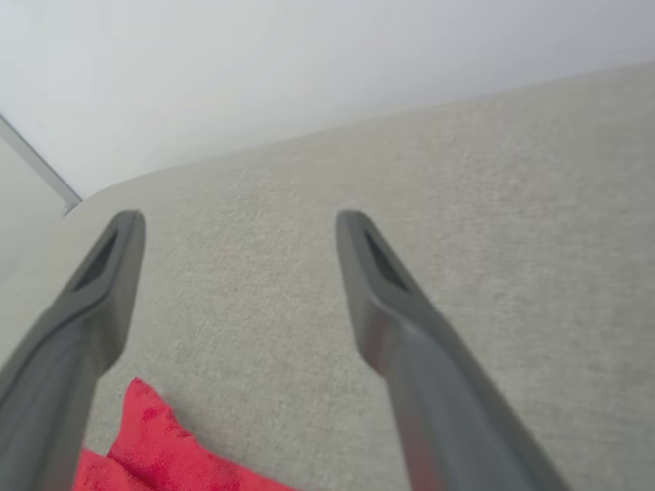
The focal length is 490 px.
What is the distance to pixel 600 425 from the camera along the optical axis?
197mm

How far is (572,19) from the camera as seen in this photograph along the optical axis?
47.2 centimetres

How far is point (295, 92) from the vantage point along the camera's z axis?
62.8 cm

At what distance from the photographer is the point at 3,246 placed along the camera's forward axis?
0.92 metres

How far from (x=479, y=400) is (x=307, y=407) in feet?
0.62

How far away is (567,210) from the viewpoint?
0.888 feet

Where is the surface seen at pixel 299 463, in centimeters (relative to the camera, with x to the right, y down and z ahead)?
(-1.4, 9.9, 23.2)

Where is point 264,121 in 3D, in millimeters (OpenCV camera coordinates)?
(-89, -180, 681)

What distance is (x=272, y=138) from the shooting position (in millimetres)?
704

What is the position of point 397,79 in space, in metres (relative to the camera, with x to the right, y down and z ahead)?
(0.081, -0.194, 0.571)

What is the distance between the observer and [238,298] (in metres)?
0.33

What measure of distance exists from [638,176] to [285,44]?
427 mm

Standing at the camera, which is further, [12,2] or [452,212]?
[12,2]

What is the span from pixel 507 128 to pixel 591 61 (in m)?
0.22

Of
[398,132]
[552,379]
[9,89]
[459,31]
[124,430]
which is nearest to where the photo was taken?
[552,379]

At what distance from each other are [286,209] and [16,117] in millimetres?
831

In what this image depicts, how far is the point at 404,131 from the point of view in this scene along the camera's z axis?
0.41m

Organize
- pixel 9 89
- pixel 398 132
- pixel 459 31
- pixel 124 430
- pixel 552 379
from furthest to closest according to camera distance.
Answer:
pixel 9 89
pixel 459 31
pixel 398 132
pixel 124 430
pixel 552 379

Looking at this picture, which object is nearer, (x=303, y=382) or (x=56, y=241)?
(x=303, y=382)

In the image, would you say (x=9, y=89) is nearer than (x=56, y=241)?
No

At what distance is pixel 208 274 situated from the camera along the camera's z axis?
14.24 inches

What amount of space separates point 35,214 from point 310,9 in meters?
0.80

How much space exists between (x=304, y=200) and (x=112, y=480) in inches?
9.13
